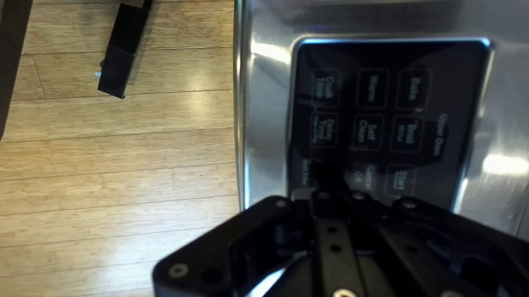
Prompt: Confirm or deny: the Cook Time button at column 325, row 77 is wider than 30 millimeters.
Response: No.

